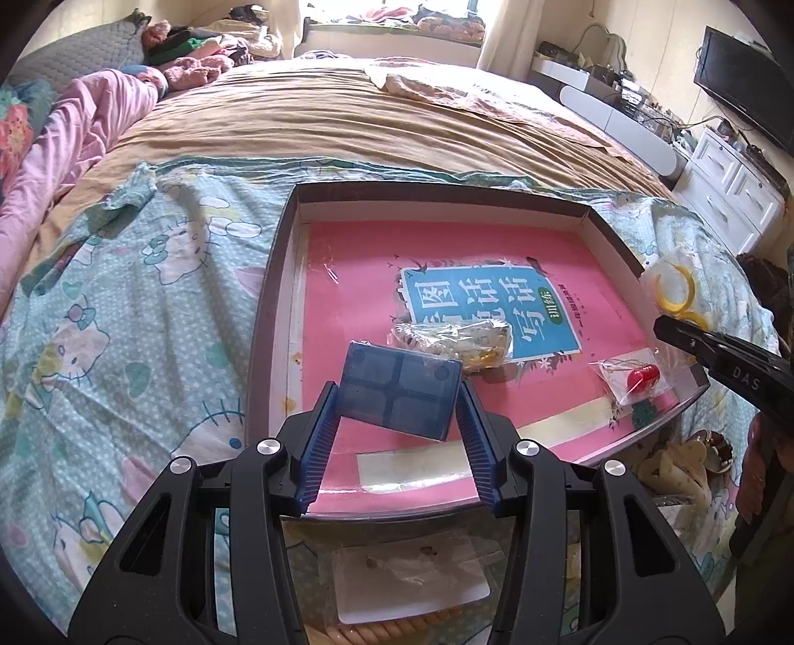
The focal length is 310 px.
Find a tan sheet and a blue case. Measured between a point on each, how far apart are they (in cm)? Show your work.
Tan sheet: pixel (260, 110), depth ≈ 46.3 cm
Blue case: pixel (403, 390), depth ≈ 10.2 cm
Difference across the image ≈ 51.4 cm
Depth difference = 46.3 − 10.2 = 36.1 cm
Distance = √(difference across the image² + depth difference²) = √(51.4² + 36.1²) = 62.8 cm
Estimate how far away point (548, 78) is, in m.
1.639
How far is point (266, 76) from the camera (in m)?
0.746
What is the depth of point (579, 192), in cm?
35.4
